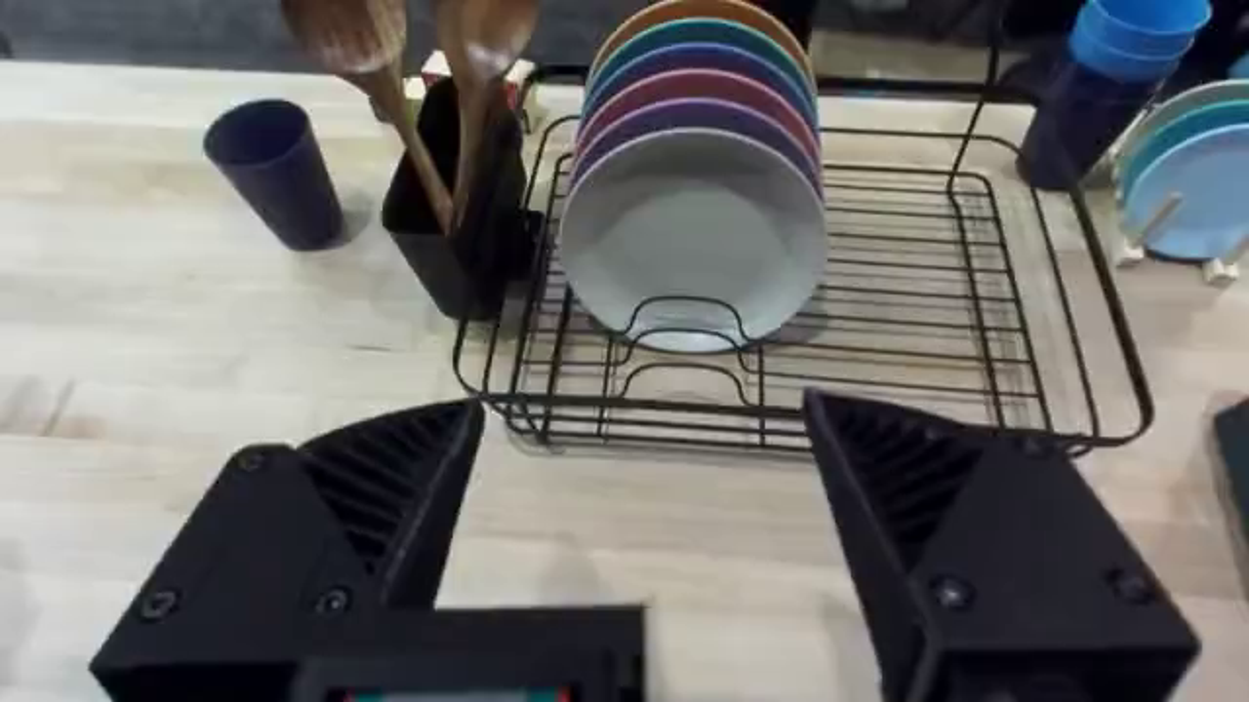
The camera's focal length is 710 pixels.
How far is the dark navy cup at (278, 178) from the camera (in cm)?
52.1
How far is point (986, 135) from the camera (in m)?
0.648
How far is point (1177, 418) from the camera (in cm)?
49.5
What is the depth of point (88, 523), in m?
0.469
